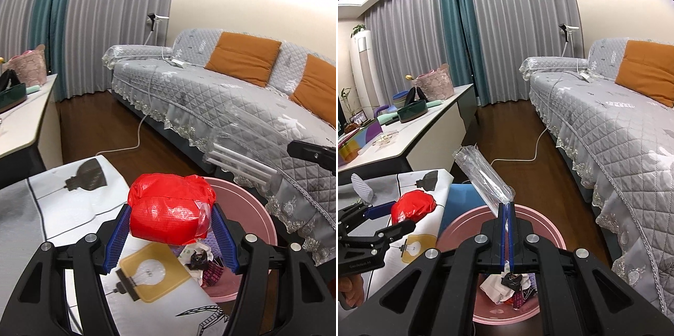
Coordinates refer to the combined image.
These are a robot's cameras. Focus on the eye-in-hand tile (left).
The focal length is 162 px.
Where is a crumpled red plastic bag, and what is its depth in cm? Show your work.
Position in the image: (169, 208)
Edges: (130, 207), (211, 211)
Size in the image = sqrt((211 - 130)**2 + (211 - 207)**2) = 81 px
True size ~ 5.9 cm
Depth = focal length * true size / size in the image = 162 * 5.9 / 81 = 11.8 cm
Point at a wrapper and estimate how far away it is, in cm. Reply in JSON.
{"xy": [240, 157], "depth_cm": 50.6}
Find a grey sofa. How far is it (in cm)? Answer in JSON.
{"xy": [224, 99], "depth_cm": 49.1}
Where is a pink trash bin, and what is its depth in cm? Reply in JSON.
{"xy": [253, 204], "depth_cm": 30.6}
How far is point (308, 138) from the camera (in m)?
0.309
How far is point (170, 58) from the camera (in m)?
1.466
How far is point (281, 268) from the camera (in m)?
0.057
